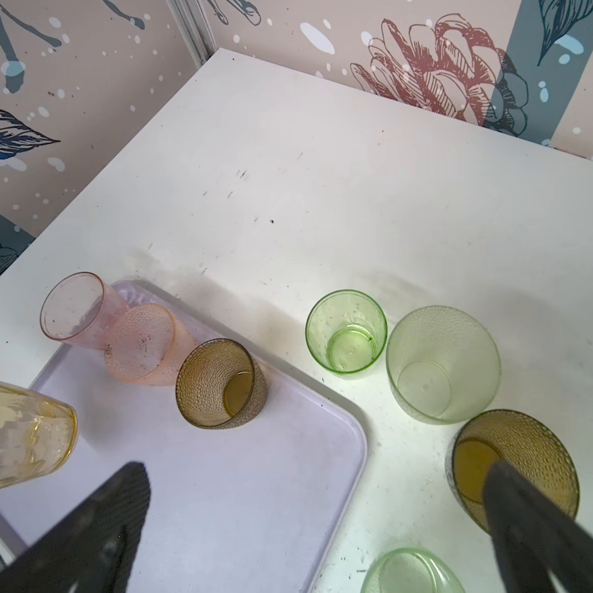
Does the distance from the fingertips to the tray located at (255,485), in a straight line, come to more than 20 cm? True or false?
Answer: true
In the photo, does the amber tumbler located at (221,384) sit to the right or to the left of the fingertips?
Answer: left
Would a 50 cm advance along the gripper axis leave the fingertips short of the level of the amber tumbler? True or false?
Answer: false
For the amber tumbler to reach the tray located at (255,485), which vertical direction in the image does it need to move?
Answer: down
